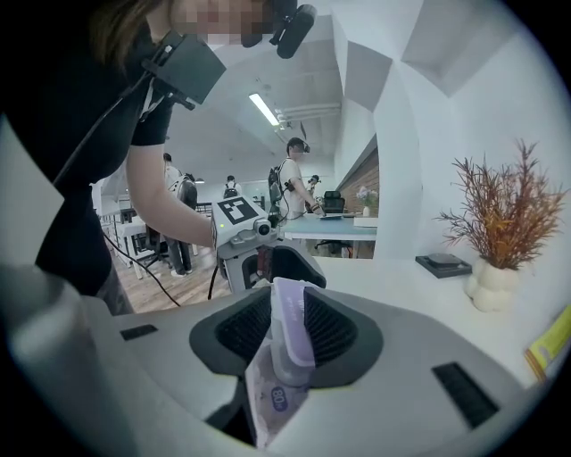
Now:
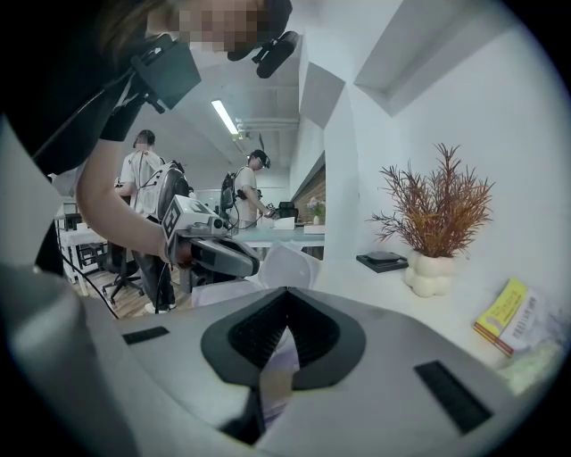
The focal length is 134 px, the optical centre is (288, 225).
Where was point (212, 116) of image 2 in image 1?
[251, 109]
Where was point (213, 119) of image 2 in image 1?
[252, 112]
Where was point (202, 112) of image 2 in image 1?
[240, 106]
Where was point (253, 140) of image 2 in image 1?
[295, 129]
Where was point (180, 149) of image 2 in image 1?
[223, 144]
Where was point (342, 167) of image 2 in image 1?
[399, 154]
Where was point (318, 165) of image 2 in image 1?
[367, 151]
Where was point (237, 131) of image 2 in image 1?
[278, 122]
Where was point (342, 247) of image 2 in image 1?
[398, 245]
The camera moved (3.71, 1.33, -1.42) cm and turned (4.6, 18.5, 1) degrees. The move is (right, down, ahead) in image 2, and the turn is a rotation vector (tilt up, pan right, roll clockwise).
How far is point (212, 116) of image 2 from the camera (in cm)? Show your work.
In image 1: (251, 109)
Lens distortion: too large to triangulate
Depth by eye ≈ 236.2 cm
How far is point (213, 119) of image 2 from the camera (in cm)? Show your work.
In image 1: (252, 112)
Lens distortion: too large to triangulate
Depth by eye ≈ 245.2 cm
